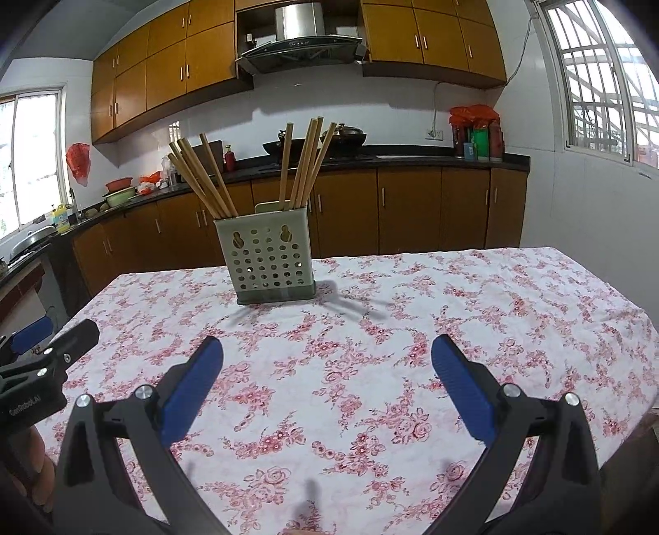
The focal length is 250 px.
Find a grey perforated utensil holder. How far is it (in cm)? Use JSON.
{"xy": [266, 250], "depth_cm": 35.3}
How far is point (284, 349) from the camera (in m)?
0.295
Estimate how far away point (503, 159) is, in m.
1.563
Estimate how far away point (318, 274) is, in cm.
46.6
